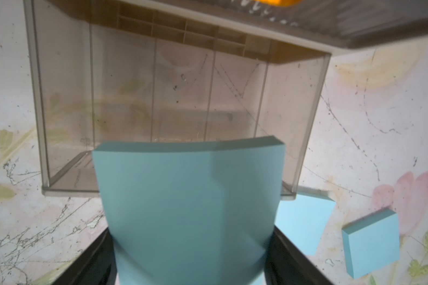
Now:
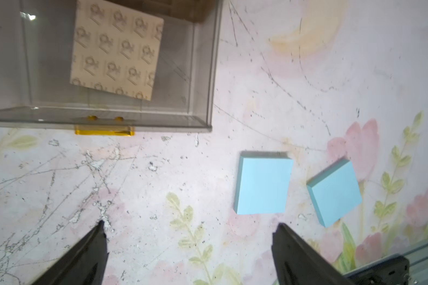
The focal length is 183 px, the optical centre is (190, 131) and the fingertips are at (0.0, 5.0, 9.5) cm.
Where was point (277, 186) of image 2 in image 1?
[312, 227]
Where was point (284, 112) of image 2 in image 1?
[335, 147]
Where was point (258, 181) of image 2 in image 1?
[292, 218]
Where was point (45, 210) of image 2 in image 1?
[64, 210]
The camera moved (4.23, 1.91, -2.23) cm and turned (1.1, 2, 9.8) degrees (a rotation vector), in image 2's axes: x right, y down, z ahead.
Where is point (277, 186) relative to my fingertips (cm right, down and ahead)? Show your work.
In image 1: (312, 227)
Lens distortion: small
Without the rotation = (312, 227) rotated by (-1.1, -2, -9.8) degrees = (319, 208)
Shift in x = 319 - 277 = 42 px
Pixels from centre = 319 - 190 = 129 px
Depth = (focal length * move right - pixels from centre * move ahead) / shift = (183 * 4.23 - 129 * (-2.23)) / 42 = (774.09 - (-287.67)) / 42 = 1061.76 / 42 = 25.3 cm
Right of the camera ≈ 12.0 cm
Down from the camera ≈ 7.1 cm
Offset = (right, down, depth) - fingertips = (12.0, 7.1, 25.3) - (0.0, 5.0, 9.5) = (12.0, 2.1, 15.8) cm
Between the fingers? no
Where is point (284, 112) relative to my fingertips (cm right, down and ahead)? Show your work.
In image 1: (335, 147)
Lens distortion: small
Without the rotation = (335, 147) rotated by (-1.1, -2, -9.8) degrees = (326, 126)
Shift in x = 326 - 284 = 42 px
Pixels from centre = 326 - 190 = 136 px
Depth = (focal length * move right - pixels from centre * move ahead) / shift = (183 * 4.23 - 136 * (-2.23)) / 42 = (774.09 - (-303.28)) / 42 = 1077.37 / 42 = 25.7 cm
Right of the camera = (x - centre x) * depth / focal length = (284 - 190) * 25.7 / 183 = 13.2 cm
Down from the camera = (y - centre y) * depth / focal length = (112 - 131) * 25.7 / 183 = -2.7 cm
Offset = (right, down, depth) - fingertips = (13.2, -2.7, 25.7) - (0.0, 5.0, 9.5) = (13.2, -7.7, 16.2) cm
Between the fingers? no
